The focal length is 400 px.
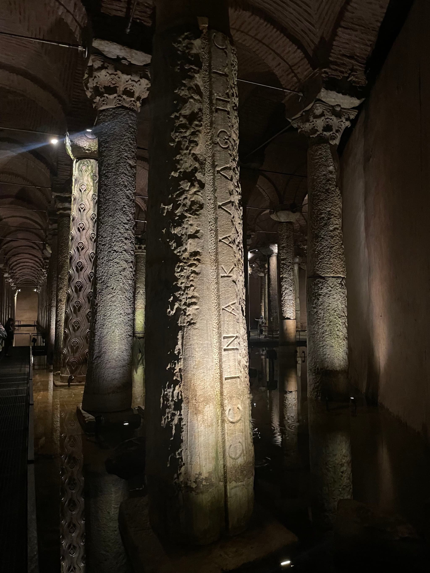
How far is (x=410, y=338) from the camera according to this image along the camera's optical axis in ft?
16.4

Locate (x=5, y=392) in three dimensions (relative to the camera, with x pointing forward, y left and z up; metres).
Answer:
(6.34, 3.33, -1.68)

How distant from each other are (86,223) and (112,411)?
376 centimetres

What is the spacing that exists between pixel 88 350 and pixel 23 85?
595 cm

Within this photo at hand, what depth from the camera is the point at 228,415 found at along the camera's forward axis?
7.19 ft

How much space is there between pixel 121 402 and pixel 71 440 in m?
0.78

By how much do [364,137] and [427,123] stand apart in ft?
9.06

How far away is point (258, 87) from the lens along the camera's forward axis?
9.09 metres

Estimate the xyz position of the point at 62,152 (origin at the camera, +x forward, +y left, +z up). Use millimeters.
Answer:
(9219, 3524, 3110)

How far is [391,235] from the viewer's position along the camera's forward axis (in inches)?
225

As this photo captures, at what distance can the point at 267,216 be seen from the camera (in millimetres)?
20000

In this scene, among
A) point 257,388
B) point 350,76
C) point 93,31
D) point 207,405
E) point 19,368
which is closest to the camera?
point 207,405

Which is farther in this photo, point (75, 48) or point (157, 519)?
point (75, 48)

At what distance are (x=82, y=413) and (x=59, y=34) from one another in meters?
6.17

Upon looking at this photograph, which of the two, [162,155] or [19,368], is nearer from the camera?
[162,155]

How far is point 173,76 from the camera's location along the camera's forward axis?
238 cm

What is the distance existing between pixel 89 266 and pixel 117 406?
311cm

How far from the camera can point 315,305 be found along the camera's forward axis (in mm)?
5980

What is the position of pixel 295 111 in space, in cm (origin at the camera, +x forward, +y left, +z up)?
(659, -133, 290)

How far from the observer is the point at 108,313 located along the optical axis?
5.02 m

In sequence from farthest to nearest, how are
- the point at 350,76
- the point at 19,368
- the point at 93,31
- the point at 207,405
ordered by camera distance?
the point at 19,368
the point at 350,76
the point at 93,31
the point at 207,405

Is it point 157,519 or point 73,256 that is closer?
point 157,519

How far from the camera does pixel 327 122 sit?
6.25 meters
